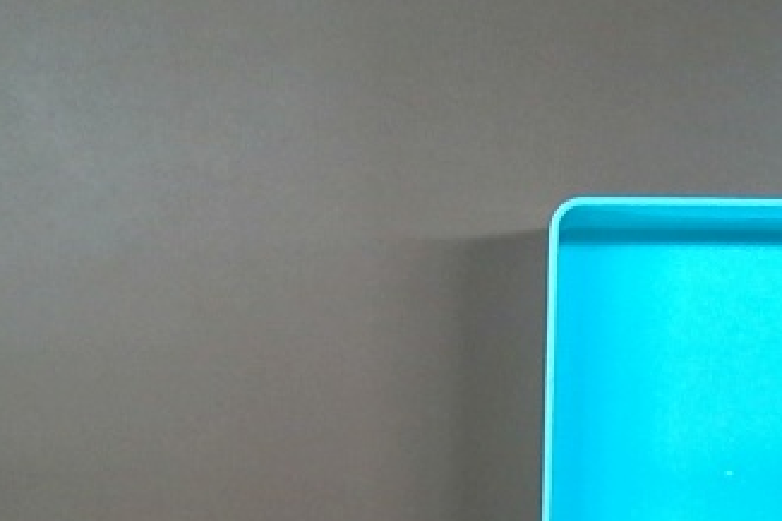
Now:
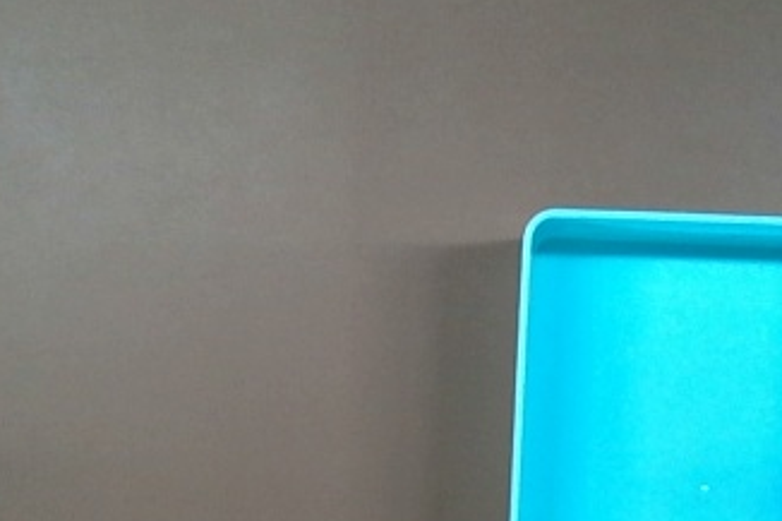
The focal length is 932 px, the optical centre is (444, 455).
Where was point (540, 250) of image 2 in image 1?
[566, 240]
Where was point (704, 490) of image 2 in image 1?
[729, 476]
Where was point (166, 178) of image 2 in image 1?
[187, 180]
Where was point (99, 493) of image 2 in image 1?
[127, 495]
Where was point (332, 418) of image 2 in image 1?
[357, 414]
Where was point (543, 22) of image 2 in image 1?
[559, 14]
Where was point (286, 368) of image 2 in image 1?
[311, 366]
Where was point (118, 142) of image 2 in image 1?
[138, 145]
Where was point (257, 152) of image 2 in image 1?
[277, 151]
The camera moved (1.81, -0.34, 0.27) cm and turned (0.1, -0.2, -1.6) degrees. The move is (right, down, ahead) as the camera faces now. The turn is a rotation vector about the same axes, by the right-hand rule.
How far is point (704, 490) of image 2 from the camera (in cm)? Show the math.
Match in image 1: (729, 476)
Lens distortion: small
Without the rotation = (729, 476) rotated by (-0.1, 0.2, 1.6) degrees = (732, 486)
Disparity in x = 732 - 704 = 28 px
Pixels from centre = 732 - 444 = 288 px
Depth = (focal length × move right - pixels from centre × move ahead) / disparity = (932 × 1.81 - 288 × 0.27) / 28 = (1686.92 - 77.76) / 28 = 1609.16 / 28 = 57.5 cm
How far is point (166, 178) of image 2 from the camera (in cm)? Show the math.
Match in image 1: (187, 180)
Lens distortion: small
Without the rotation = (187, 180) rotated by (-0.1, 0.2, 1.6) degrees = (198, 175)
Disparity in x = 198 - 166 = 32 px
Pixels from centre = 198 - 444 = -246 px
Depth = (focal length × move right - pixels from centre × move ahead) / disparity = (932 × 1.81 - (-246) × 0.27) / 32 = (1686.92 - (-66.42)) / 32 = 1753.34 / 32 = 54.8 cm
